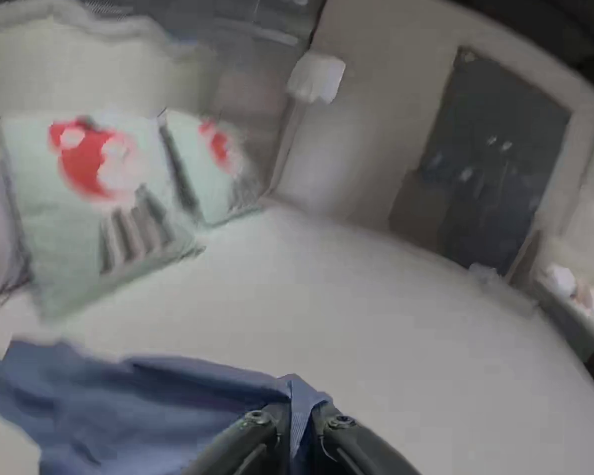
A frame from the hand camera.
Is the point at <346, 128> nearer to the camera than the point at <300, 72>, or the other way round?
Should be the point at <300, 72>.
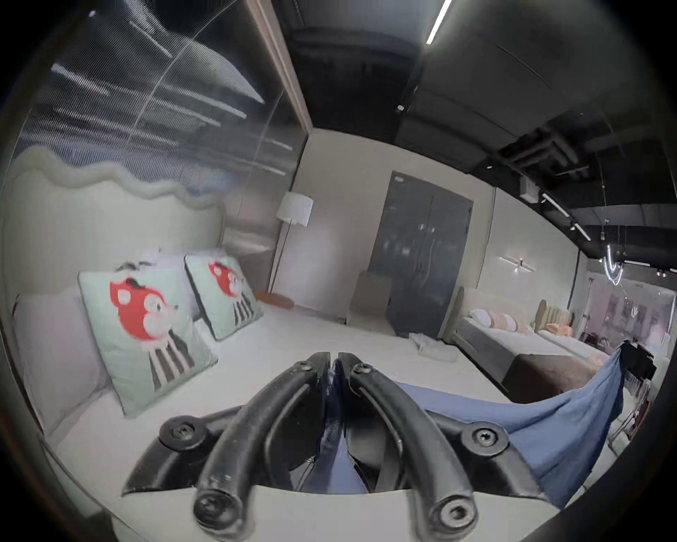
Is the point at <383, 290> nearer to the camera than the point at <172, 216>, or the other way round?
Should be the point at <172, 216>.
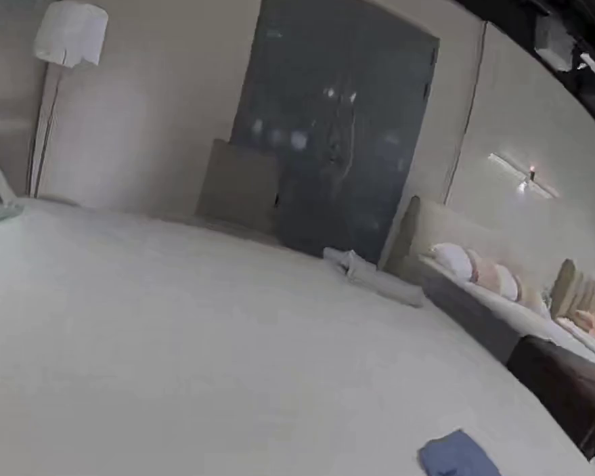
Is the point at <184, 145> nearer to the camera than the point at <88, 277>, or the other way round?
Should be the point at <88, 277>.
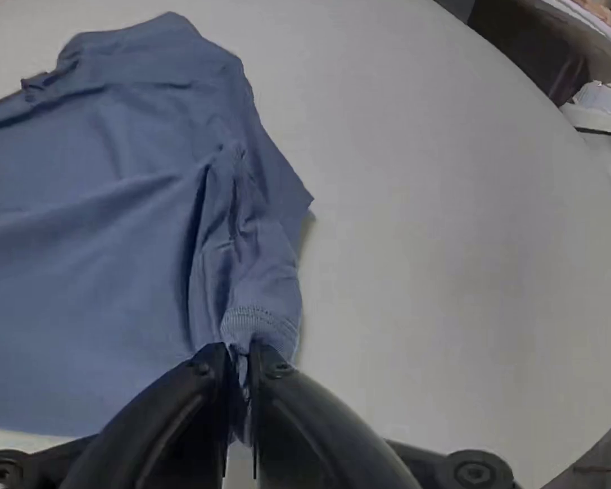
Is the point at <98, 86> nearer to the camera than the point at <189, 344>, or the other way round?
Should be the point at <189, 344>.
